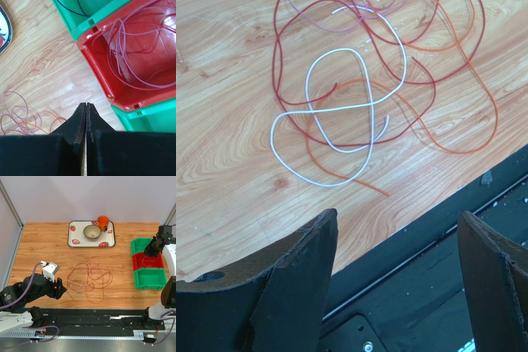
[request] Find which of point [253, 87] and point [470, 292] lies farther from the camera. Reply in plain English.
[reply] Point [253, 87] is further.
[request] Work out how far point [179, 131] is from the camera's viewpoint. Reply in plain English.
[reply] I'd estimate 36.0 cm.
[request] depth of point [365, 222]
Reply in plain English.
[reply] Maybe 36.4 cm.
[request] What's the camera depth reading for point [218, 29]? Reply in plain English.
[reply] It's 37.2 cm away.
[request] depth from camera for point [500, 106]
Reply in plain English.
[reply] Maybe 38.9 cm.
